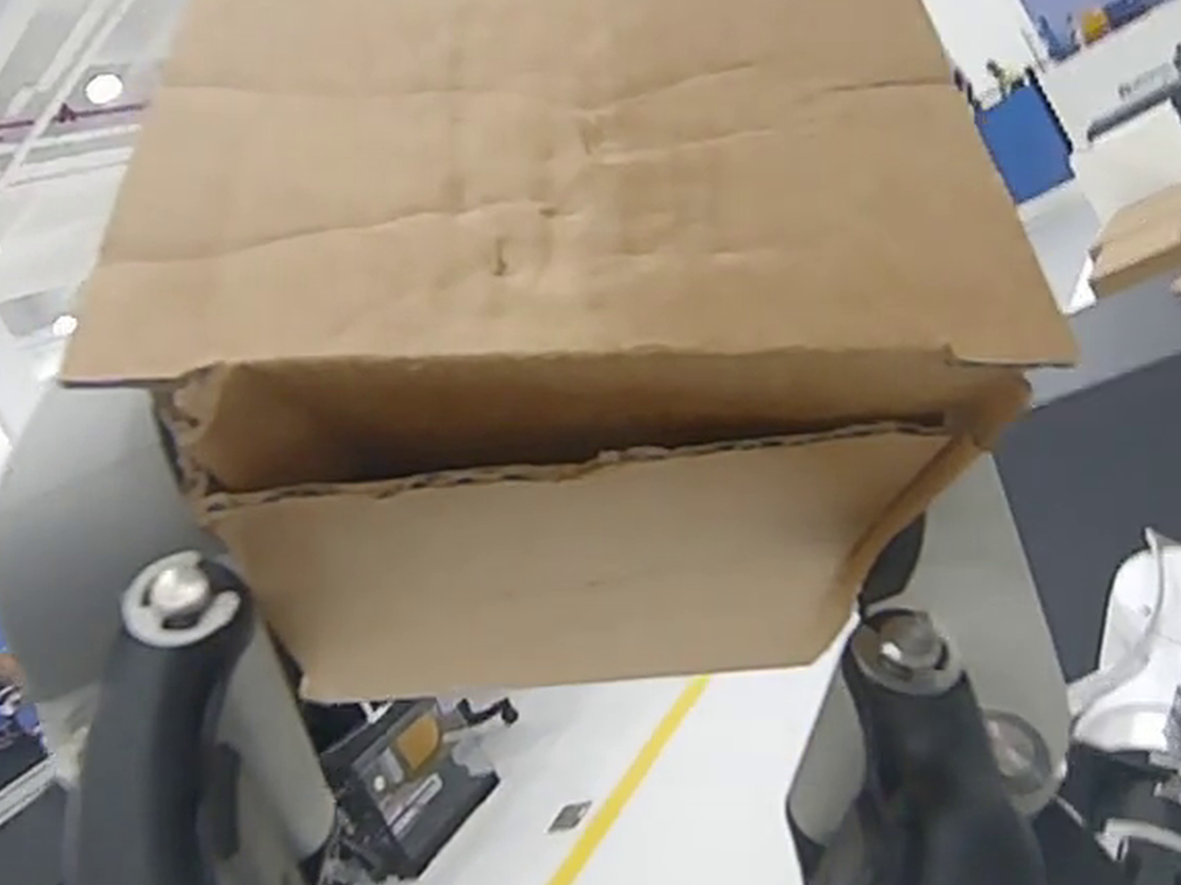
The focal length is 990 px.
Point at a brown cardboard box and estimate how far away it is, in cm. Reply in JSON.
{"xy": [561, 263], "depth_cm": 9.0}
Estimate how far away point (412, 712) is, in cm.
333.1
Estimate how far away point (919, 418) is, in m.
0.09
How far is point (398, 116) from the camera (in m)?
0.10
